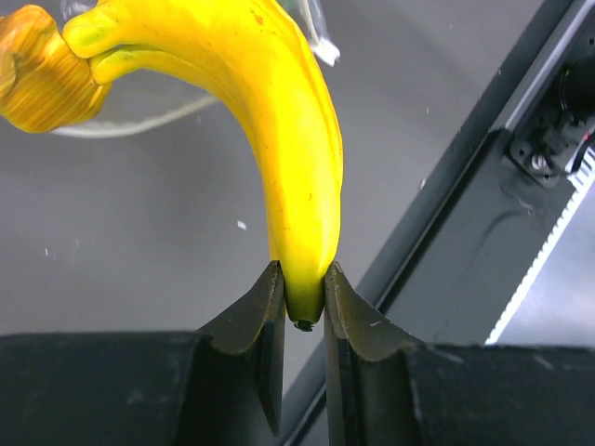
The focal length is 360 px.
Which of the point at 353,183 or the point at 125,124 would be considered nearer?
the point at 125,124

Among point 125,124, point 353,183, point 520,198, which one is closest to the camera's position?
point 125,124

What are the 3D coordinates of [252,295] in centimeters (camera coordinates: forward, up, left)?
(10.6, -2.1, 1.5)

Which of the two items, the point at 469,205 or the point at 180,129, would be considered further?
the point at 469,205

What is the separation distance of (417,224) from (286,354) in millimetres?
175

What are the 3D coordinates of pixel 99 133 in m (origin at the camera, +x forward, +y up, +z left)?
(0.267, 0.067, 0.151)

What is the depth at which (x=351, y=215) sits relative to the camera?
0.33 metres

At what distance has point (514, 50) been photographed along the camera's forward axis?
1.193ft

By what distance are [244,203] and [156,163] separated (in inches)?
2.96

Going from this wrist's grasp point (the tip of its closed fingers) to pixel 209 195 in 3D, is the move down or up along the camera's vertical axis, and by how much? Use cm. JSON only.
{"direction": "up", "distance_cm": 4.2}

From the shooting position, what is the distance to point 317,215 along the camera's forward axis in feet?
0.42

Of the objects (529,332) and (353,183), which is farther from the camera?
(529,332)

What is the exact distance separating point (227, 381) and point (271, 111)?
3.95 inches

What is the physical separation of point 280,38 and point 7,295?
271 mm

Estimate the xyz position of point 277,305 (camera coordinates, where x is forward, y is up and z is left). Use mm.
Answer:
(98, -22, 7)

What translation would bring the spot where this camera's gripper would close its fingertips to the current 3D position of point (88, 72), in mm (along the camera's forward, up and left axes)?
(21, 91, 102)

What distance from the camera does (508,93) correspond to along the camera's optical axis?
1.212 feet

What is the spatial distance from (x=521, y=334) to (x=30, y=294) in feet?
1.52

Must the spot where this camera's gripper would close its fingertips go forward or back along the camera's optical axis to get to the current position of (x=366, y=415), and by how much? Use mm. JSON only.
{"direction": "back", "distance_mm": 97}

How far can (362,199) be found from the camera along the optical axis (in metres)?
0.33

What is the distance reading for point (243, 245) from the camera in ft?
1.00

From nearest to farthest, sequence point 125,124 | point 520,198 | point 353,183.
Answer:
point 125,124 < point 353,183 < point 520,198

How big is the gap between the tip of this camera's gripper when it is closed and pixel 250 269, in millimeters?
167

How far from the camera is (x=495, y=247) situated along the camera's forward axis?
370mm

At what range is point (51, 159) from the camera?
26.0 cm

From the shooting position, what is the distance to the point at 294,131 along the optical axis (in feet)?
0.41

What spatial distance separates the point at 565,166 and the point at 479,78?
132 millimetres
